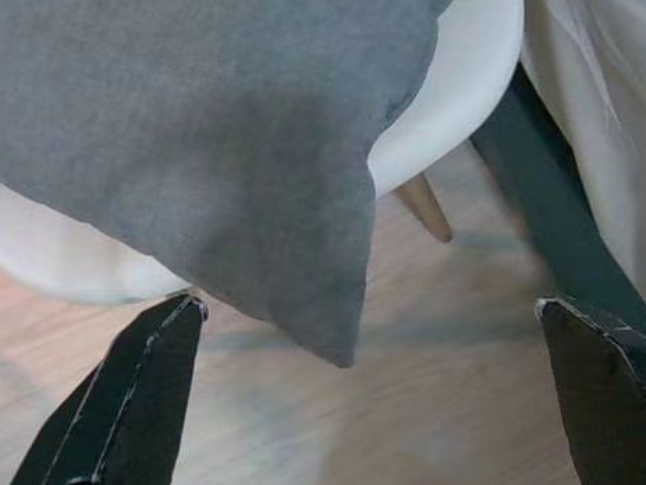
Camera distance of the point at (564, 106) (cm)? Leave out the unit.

50.5

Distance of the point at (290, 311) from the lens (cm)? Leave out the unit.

29.7

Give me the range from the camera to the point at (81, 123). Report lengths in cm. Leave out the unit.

30.7

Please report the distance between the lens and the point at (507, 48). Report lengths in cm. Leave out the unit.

32.5

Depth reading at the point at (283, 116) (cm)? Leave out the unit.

30.5

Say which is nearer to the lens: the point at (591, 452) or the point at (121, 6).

point at (591, 452)

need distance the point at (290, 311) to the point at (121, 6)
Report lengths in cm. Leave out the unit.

18.6

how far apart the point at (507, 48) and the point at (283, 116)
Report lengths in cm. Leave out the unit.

13.7

